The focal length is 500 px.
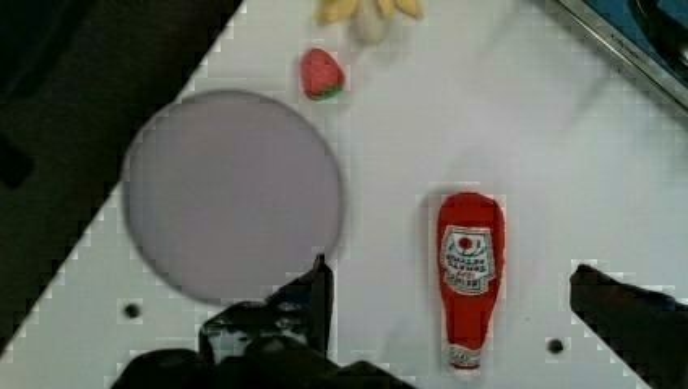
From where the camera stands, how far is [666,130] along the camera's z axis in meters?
0.52

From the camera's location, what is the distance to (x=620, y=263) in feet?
1.69

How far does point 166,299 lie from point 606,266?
1.493 ft

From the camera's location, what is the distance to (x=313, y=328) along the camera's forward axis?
0.382ft

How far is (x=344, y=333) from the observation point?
20.09 inches

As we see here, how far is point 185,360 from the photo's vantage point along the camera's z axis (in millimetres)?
94

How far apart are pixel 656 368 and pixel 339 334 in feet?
1.35

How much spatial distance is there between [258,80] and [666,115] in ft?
1.39

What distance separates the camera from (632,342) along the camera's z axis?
5.31 inches

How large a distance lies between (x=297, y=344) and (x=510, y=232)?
0.45m

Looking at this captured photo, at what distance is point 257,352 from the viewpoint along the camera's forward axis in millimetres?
101

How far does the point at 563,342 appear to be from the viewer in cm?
51.1

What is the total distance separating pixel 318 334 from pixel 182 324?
45.1cm

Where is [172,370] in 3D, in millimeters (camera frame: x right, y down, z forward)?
(-33, 33, 92)

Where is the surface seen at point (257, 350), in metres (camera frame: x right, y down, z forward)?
(-0.019, 0.033, 0.101)

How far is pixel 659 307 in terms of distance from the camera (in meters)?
0.13

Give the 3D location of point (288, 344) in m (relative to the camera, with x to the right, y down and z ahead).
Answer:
(-0.013, 0.031, 0.102)
